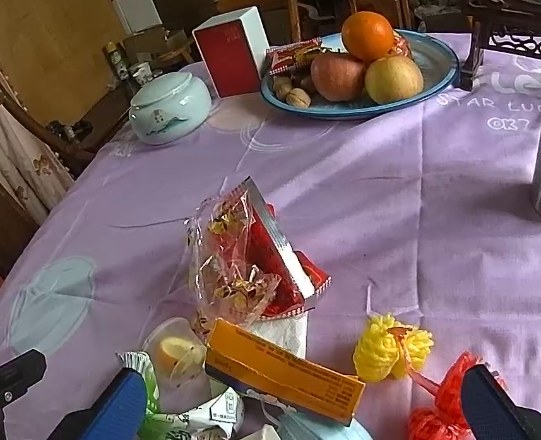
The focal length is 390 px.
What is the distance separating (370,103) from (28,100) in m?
1.98

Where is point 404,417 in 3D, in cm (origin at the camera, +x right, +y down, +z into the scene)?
(8.9, 13.2, 22.5)

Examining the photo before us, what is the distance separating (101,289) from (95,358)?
90 mm

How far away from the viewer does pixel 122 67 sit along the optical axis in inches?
90.54

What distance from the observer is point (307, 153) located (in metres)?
0.47

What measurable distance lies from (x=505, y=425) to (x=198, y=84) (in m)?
0.62

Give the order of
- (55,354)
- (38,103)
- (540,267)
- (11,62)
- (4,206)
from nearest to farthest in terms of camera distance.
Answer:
(540,267)
(55,354)
(4,206)
(11,62)
(38,103)

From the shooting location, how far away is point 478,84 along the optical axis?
1.634 ft

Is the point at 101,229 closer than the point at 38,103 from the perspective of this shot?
Yes

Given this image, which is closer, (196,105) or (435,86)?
(435,86)

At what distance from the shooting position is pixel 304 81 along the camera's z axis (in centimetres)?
56.5

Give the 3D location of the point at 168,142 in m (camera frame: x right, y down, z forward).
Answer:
(-0.166, -0.126, 0.606)

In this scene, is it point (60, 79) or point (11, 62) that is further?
point (60, 79)

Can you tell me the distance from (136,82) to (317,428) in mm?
2371

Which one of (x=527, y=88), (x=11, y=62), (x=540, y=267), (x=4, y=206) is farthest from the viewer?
(x=11, y=62)

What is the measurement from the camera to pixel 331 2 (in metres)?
3.21

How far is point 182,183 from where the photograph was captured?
512mm

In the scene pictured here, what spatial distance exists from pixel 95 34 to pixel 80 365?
2465 mm

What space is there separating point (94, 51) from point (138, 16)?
420 millimetres

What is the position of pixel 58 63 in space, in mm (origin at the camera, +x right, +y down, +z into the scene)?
(-1260, -946, 1914)

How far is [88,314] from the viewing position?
389 mm

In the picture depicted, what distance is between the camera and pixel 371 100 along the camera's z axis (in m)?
0.52

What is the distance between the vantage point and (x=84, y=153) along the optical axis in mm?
953
